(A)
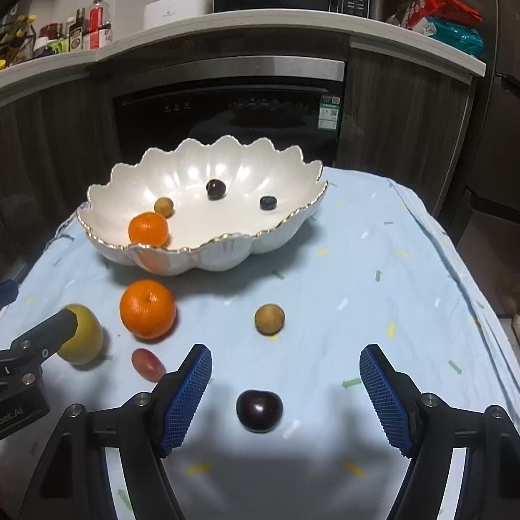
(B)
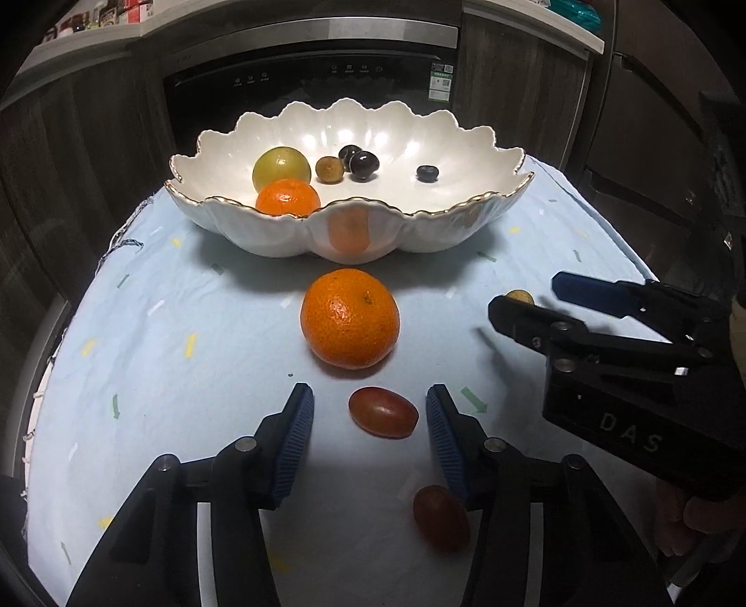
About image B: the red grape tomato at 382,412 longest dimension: 1.1 in
